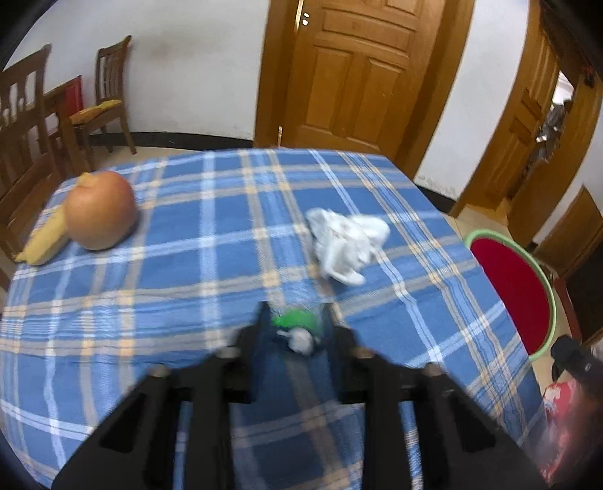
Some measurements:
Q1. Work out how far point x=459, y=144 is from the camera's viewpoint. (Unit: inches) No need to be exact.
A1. roughly 38 inches

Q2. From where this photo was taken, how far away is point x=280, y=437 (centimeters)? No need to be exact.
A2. roughly 10 centimeters

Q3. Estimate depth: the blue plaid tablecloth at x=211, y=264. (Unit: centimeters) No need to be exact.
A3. roughly 17 centimeters

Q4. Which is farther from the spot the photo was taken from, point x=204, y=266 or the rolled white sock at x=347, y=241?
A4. point x=204, y=266

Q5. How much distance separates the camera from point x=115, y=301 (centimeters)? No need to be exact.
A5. roughly 13 centimeters

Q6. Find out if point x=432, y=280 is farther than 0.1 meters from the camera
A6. yes

